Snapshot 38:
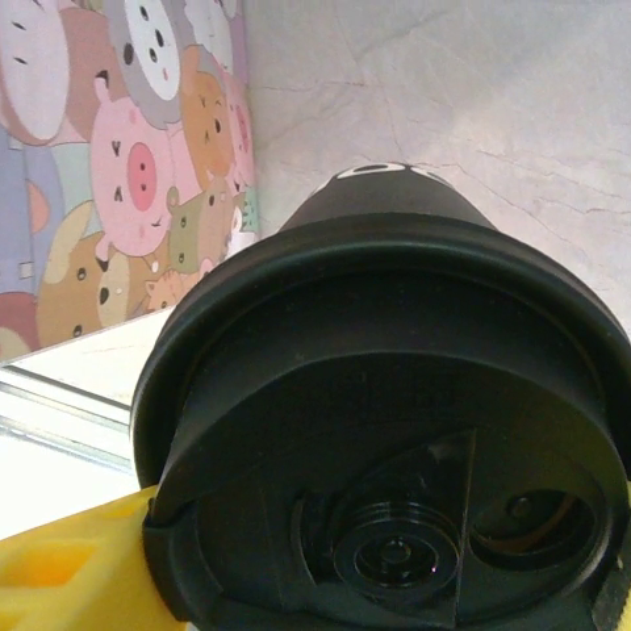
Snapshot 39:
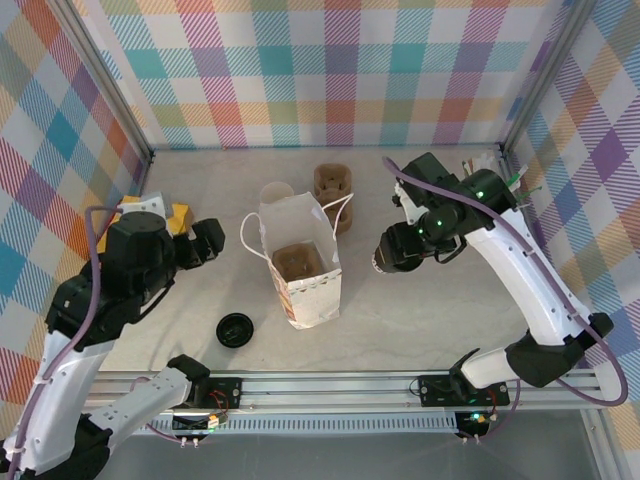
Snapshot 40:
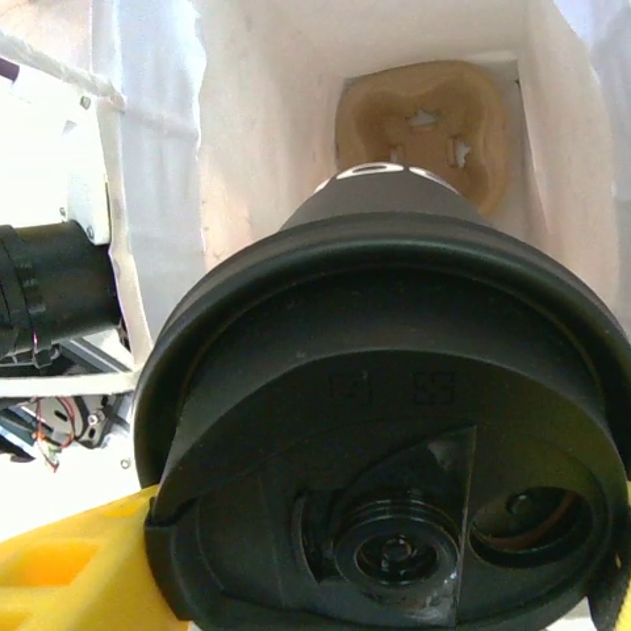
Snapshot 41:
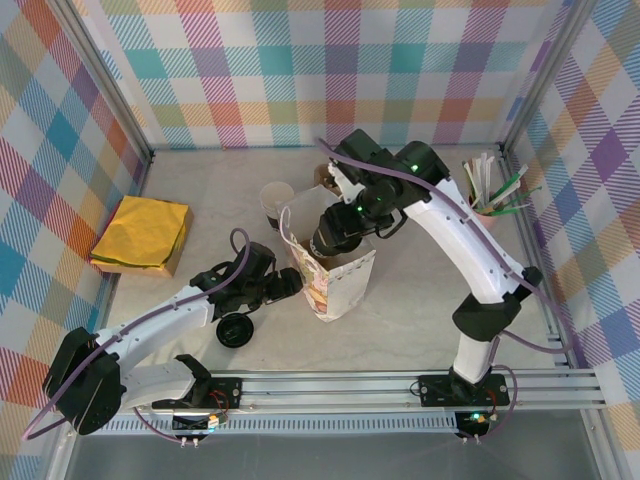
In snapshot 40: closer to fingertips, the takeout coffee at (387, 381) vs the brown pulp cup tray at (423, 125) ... The takeout coffee
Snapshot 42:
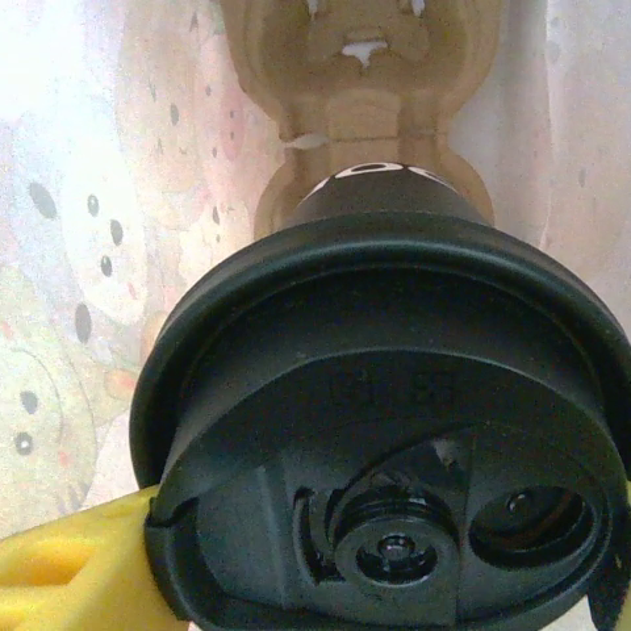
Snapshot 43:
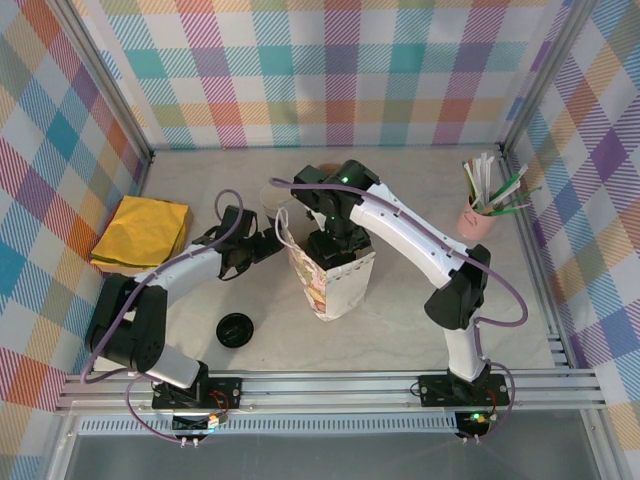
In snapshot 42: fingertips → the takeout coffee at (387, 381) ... 1.5 in
